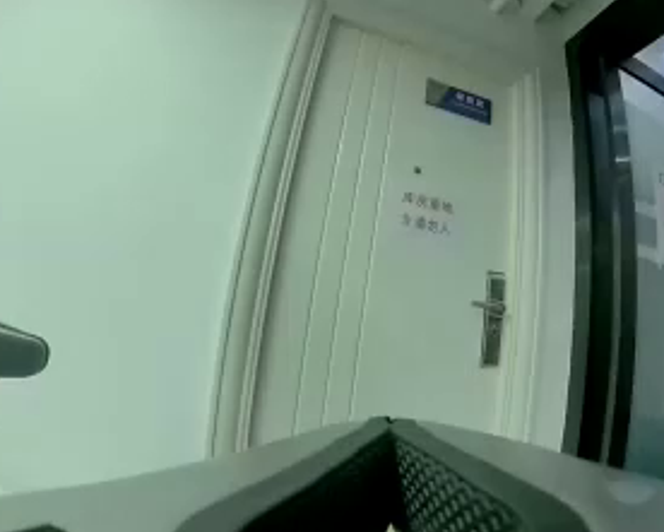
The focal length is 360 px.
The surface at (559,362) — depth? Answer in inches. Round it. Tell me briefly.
About 46 inches.
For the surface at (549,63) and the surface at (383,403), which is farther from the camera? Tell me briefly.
Farther: the surface at (549,63)
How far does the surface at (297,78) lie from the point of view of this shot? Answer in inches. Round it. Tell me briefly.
Approximately 46 inches.
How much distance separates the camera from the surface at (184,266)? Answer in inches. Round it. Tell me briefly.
41 inches from the camera.
